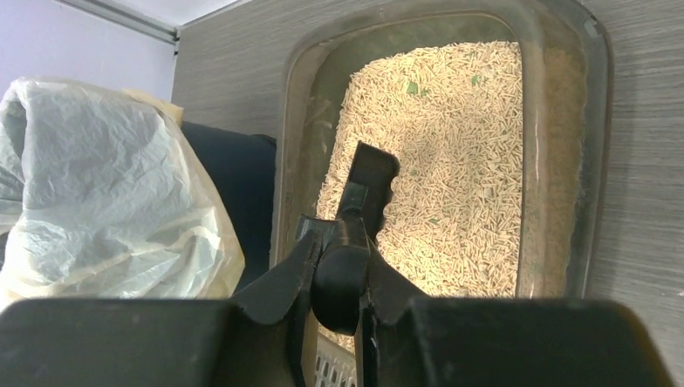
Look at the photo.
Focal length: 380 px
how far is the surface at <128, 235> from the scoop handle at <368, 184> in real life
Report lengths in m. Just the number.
0.200
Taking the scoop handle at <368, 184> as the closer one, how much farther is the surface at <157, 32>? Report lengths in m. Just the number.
0.576
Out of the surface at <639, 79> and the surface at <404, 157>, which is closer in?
surface at <639, 79>
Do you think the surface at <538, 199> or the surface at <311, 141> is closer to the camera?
surface at <538, 199>
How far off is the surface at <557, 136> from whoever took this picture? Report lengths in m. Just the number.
0.200
